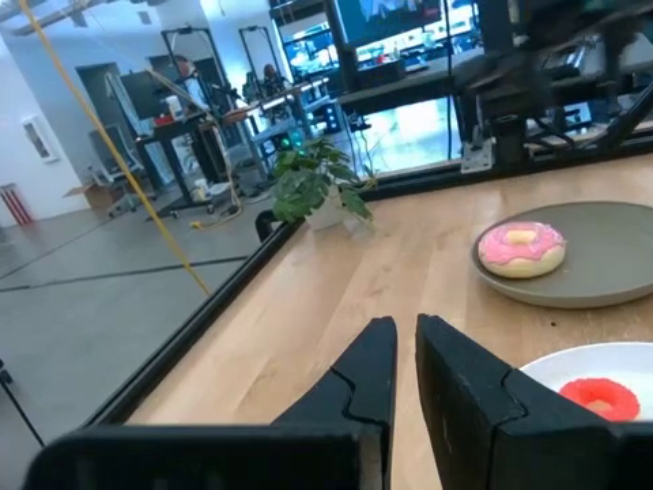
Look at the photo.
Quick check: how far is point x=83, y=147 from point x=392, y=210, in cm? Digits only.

532.4

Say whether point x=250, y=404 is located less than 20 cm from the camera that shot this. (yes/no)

no

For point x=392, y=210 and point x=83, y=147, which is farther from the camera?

point x=83, y=147

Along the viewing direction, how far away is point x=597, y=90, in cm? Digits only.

105.6

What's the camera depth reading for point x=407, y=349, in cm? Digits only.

38.7

